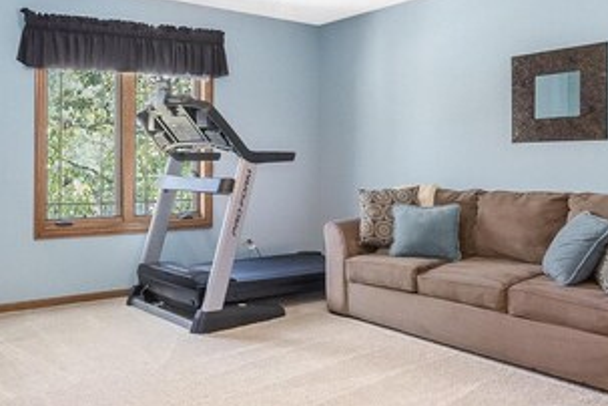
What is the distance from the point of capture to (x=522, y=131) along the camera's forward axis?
186 inches

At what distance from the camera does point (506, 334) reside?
3683mm

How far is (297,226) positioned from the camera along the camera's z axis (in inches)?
244

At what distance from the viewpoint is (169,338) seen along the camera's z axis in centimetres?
387

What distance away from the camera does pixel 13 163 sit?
4.28 meters

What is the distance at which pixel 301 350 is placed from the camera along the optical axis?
377 centimetres

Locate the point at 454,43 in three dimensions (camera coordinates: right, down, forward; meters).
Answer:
(1.16, -1.27, 5.13)

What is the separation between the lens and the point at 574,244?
364 cm

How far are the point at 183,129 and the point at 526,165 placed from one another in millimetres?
2466

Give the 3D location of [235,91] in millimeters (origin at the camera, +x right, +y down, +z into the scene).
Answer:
(-634, -1011, 5591)

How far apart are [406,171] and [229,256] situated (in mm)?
2026

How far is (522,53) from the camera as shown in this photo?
4733 millimetres

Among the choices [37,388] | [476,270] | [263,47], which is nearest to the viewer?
[37,388]

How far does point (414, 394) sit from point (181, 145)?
222 cm

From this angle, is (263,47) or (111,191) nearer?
(111,191)

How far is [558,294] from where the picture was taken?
137 inches

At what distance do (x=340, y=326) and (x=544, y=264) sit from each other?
1.33 meters

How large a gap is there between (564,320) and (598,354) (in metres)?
0.21

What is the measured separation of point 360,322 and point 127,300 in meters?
1.74

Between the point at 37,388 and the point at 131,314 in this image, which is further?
the point at 131,314

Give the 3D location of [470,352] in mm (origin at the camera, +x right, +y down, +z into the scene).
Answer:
(932, 856, 3903)

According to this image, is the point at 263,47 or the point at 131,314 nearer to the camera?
the point at 131,314

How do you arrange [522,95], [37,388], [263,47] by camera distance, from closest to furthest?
[37,388], [522,95], [263,47]
